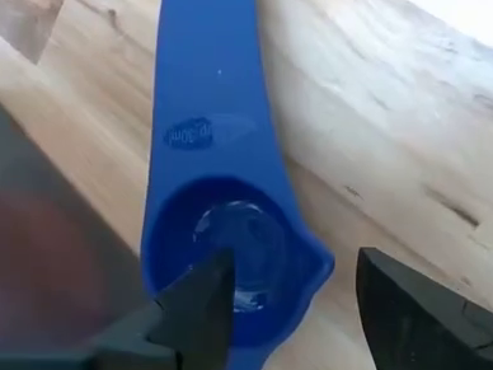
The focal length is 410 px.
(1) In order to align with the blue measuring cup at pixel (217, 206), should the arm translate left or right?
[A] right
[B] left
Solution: B
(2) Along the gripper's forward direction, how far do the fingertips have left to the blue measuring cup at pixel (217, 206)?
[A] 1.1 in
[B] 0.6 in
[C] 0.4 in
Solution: A
